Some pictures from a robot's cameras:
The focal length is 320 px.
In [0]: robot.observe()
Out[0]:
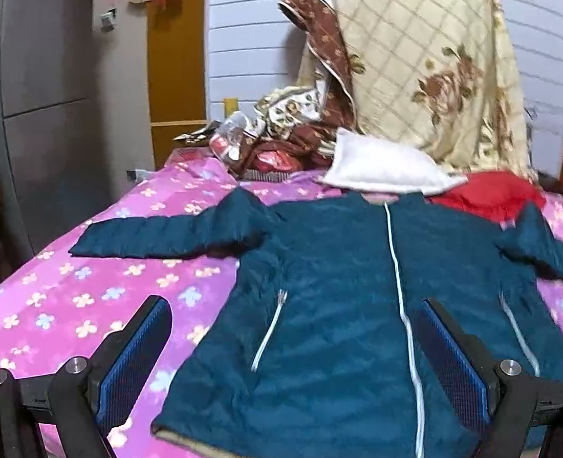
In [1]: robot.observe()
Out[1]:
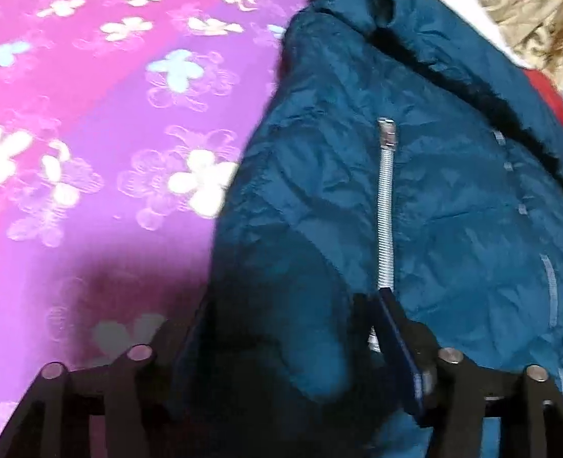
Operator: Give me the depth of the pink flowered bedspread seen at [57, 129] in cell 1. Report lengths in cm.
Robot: 13.5 cm.
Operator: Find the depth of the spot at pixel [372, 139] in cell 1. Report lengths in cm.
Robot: 18.5 cm.
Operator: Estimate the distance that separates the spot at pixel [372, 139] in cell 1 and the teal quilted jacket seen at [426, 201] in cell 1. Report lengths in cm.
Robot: 5.1 cm.
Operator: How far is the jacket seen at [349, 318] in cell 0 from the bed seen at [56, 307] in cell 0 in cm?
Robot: 47.7 cm.
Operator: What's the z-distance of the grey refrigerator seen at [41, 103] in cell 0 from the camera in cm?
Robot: 93.3 cm.
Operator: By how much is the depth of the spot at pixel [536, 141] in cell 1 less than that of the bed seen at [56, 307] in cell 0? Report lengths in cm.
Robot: 13.9 cm.
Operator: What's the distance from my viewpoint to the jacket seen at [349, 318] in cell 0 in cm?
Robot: 39.1 cm.
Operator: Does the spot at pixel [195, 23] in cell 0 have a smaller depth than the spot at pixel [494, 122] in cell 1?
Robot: No.
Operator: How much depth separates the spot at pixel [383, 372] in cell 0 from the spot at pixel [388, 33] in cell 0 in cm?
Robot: 67.9 cm.
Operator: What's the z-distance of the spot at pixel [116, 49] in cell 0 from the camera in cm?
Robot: 138.7 cm.
